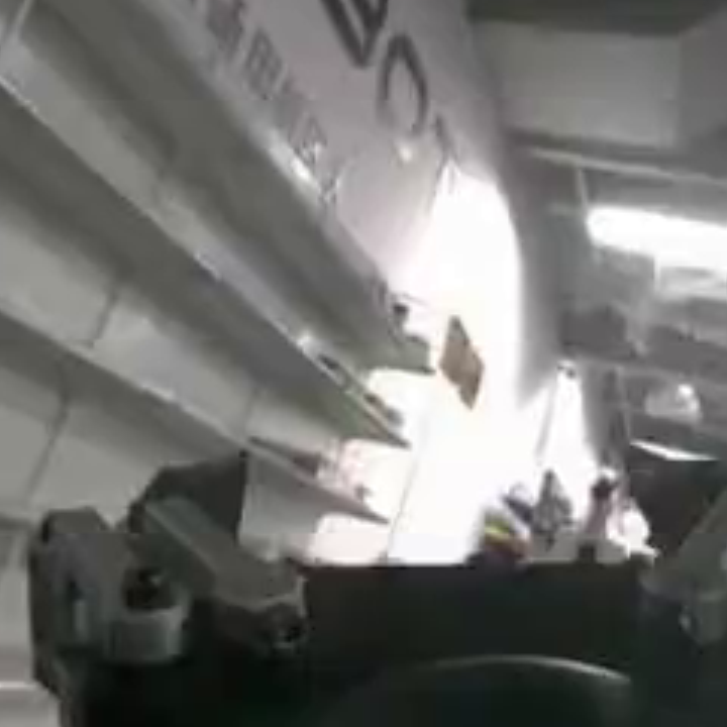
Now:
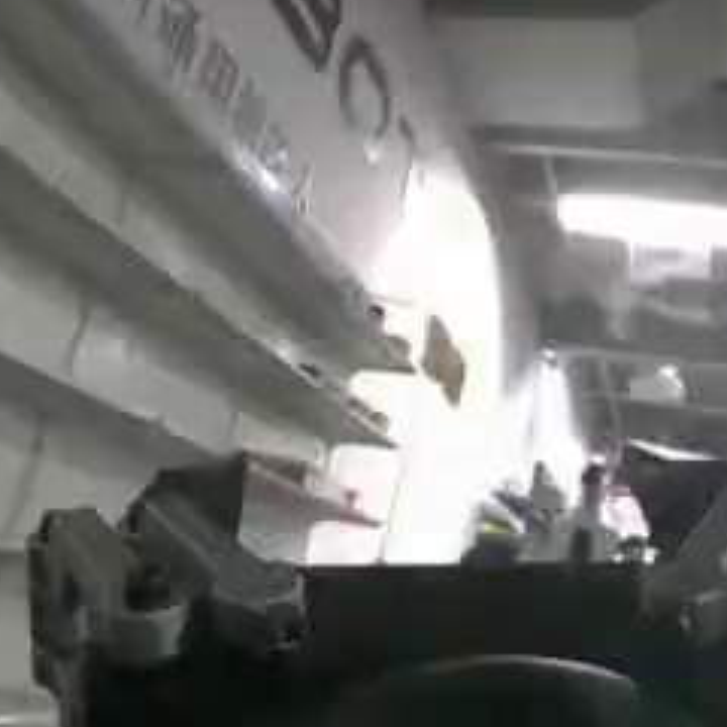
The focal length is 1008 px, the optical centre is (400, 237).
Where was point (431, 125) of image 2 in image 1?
[467, 128]
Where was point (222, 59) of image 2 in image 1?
[265, 50]
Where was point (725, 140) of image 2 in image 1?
out of view
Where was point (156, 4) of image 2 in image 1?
out of view
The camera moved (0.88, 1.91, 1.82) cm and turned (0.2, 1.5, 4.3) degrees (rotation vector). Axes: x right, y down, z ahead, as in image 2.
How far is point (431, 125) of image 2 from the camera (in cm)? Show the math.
In image 1: (467, 128)
Lens distortion: small
Corrected for the turn = (467, 128) rotated by (-0.2, -1.5, -4.3) degrees = (432, 128)
Disparity in y = 128 - 125 = 3 px, too small to triangulate
Depth ≈ 529.3 cm
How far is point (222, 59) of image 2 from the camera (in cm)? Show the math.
In image 1: (265, 50)
Lens distortion: small
Corrected for the turn = (265, 50) rotated by (-0.2, -1.5, -4.3) degrees = (225, 65)
Disparity in y = 65 - 59 = 6 px, too small to triangulate
Depth ≈ 315.9 cm
